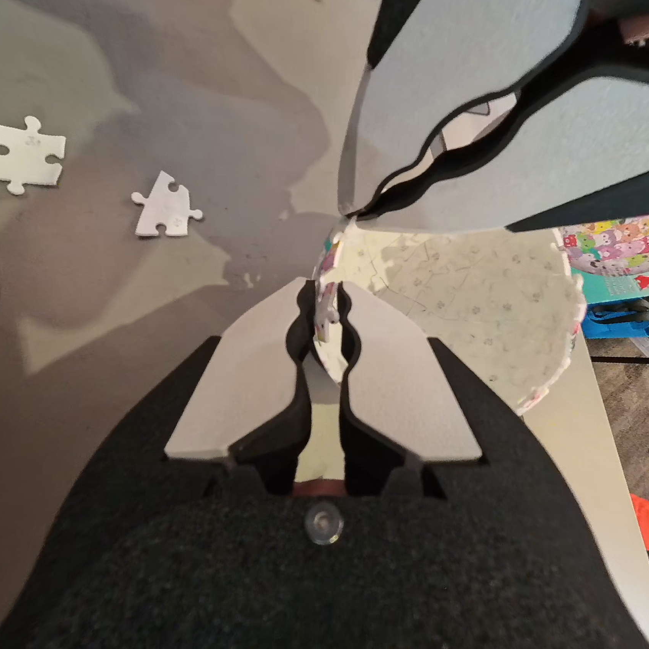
Along the optical axis, the spot at [93, 66] is offset behind the spot at [5, 476] by 3 cm.
Seen from the camera, the spot at [64, 78] lies at a depth of 16 cm.
From the lens, the spot at [318, 265] is about 15 cm away.
Going straight from the spot at [459, 97] to the spot at [413, 432] covers 8 cm.
Relative to the spot at [413, 432], the spot at [48, 379] is further back by 8 cm.
The scene depth at the spot at [459, 97] is 7 cm.
